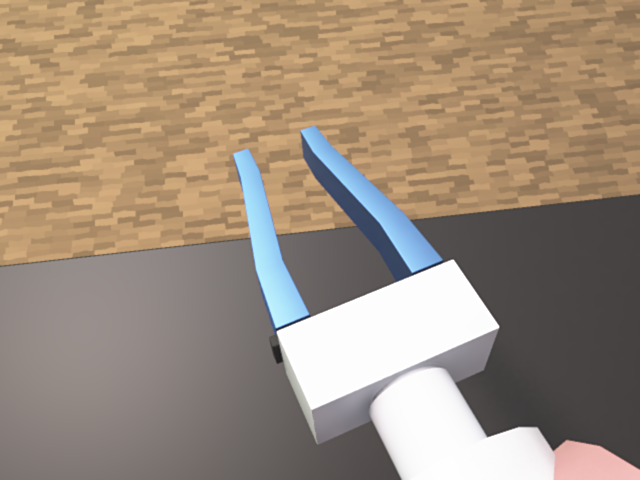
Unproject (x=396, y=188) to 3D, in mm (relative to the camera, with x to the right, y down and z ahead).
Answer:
(171, -115, 1446)

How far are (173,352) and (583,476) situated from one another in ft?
1.230

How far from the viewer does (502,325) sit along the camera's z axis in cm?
55.4

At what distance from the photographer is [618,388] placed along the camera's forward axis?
1.755 ft

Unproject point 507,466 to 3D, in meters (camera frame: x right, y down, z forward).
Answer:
(0.068, 0.083, 0.236)

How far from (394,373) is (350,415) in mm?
33

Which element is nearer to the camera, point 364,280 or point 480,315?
point 480,315

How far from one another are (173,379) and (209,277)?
92 millimetres

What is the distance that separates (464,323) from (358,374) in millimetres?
54

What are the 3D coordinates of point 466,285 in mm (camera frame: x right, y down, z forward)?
(68, 21, 300)

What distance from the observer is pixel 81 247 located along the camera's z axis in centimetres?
137.3

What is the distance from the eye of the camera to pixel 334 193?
1.224ft

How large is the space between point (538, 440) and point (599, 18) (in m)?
1.660

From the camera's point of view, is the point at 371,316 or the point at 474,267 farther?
the point at 474,267

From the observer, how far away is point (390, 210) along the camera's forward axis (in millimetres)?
341

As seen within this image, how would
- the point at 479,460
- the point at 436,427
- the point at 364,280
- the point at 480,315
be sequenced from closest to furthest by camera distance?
the point at 479,460 → the point at 436,427 → the point at 480,315 → the point at 364,280

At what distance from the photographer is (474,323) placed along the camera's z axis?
289 millimetres

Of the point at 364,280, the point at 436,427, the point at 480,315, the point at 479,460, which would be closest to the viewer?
the point at 479,460

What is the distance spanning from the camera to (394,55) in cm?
158.9

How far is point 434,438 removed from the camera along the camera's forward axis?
10.33 inches

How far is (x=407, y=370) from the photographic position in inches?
11.05

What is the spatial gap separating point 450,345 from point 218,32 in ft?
4.818

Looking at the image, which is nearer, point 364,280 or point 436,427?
point 436,427
